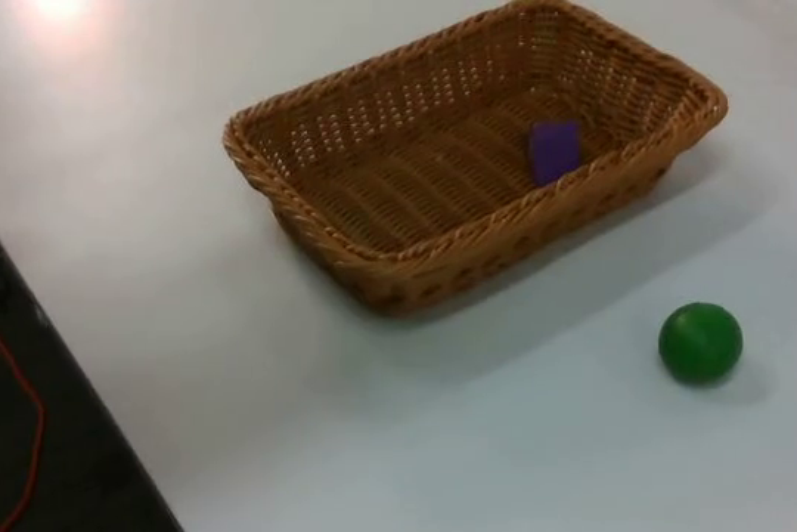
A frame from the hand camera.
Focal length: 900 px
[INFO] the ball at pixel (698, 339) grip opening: 4 centimeters.
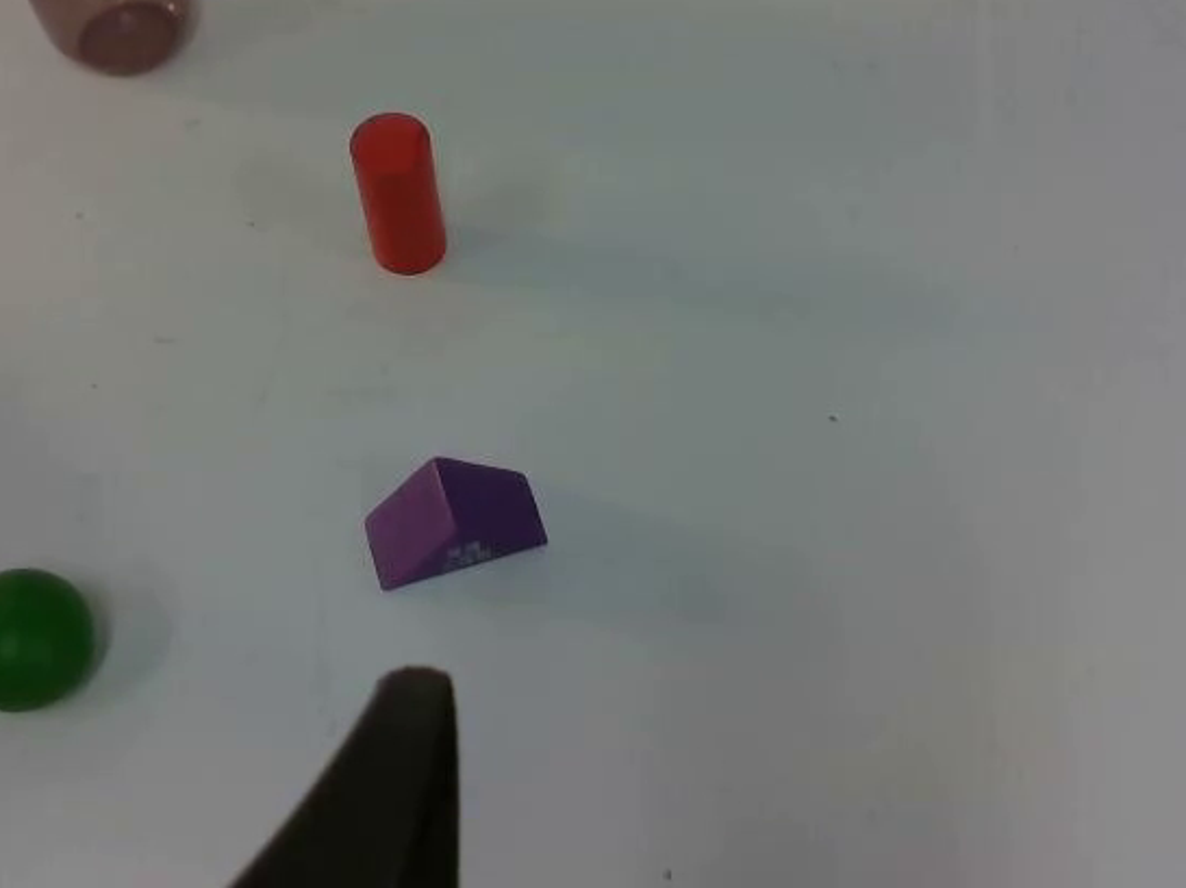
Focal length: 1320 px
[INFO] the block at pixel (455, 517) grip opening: 4 centimeters.
